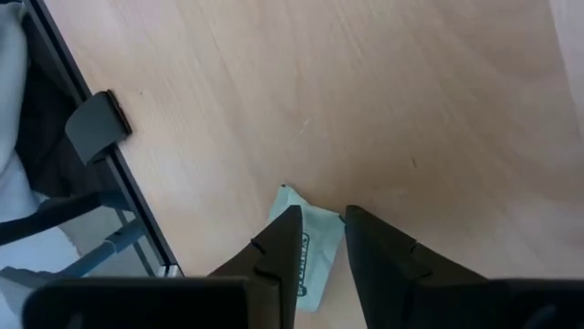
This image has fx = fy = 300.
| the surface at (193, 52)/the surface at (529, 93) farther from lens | The surface at (193, 52). |
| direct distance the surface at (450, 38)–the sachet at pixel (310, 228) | 7.7cm. |
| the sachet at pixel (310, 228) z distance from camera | 11.4cm. |
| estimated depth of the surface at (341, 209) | 10.7cm. |
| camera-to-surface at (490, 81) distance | 7.4cm. |
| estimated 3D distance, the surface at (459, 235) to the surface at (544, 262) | 2.2cm. |
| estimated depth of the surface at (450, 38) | 7.5cm. |
